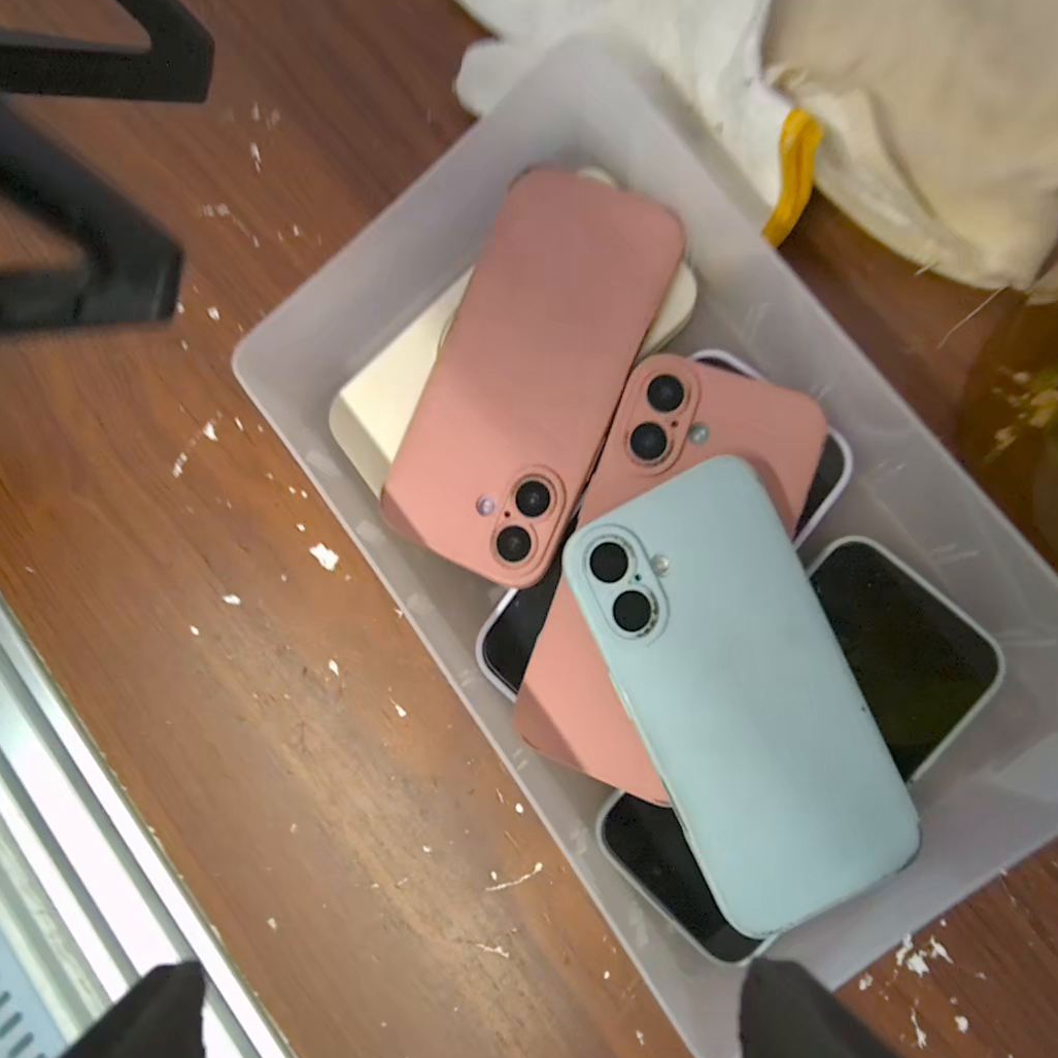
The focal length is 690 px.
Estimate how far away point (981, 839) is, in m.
0.23
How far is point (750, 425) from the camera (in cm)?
26.0
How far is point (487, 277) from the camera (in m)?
0.28
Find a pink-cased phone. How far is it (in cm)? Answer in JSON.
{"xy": [581, 253], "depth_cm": 27.6}
